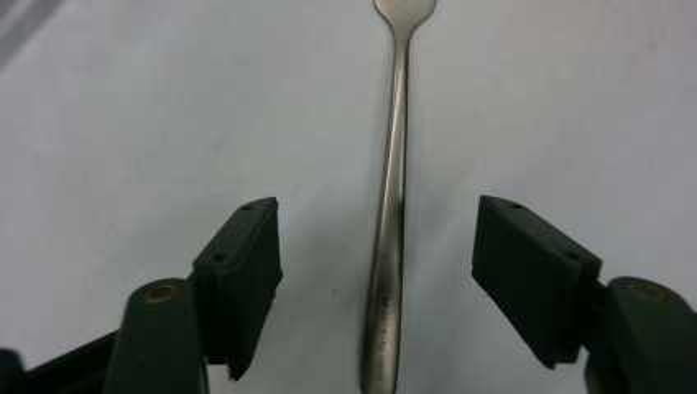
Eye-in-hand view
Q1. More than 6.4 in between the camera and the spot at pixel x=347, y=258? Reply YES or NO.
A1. NO

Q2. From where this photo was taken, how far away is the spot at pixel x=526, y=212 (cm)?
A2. I'd say 8.6 cm.

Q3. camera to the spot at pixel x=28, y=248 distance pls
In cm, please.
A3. I'd estimate 12.4 cm.

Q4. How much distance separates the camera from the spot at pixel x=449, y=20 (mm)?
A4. Its depth is about 126 mm.

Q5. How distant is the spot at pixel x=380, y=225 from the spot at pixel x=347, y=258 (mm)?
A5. 16 mm or so.

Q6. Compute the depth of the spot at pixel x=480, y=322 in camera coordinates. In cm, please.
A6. The depth is 12.8 cm.

